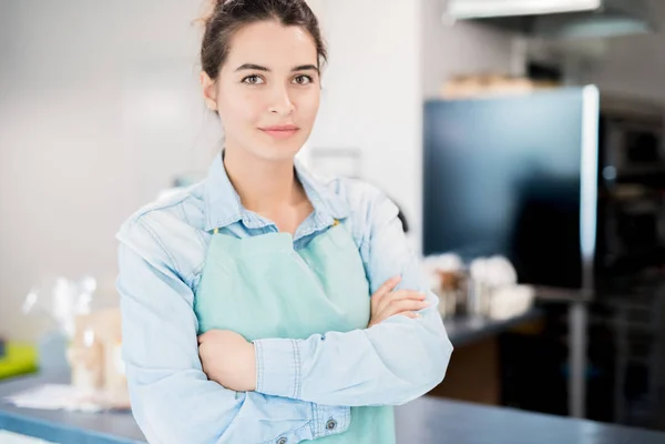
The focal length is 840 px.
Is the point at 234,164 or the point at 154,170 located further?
the point at 154,170

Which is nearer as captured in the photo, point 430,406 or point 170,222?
point 170,222

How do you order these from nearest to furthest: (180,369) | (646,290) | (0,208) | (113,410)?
(180,369)
(113,410)
(0,208)
(646,290)

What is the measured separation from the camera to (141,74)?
3588mm

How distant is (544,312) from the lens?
4023 millimetres

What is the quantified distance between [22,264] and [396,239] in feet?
7.12

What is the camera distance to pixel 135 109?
11.7ft

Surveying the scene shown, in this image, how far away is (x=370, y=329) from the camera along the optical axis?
136 cm

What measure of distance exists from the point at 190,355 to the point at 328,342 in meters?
0.21

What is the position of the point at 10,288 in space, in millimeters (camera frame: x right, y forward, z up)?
(-1242, 3242, -254)

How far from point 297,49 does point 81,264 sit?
2.34 m

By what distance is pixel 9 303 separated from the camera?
324 centimetres

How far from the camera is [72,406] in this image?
2004 mm

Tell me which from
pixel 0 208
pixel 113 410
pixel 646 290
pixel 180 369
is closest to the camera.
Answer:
pixel 180 369

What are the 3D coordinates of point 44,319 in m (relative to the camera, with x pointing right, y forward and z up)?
(-1.06, 3.11, -0.36)

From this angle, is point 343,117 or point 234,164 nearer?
point 234,164

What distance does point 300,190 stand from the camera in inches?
60.0

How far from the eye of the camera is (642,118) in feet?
14.0

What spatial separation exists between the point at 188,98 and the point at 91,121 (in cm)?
47

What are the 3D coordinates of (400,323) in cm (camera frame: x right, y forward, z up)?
(11, 138, -17)

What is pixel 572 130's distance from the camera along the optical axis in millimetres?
3910

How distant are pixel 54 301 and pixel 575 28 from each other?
3.03m

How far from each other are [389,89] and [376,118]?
16 cm
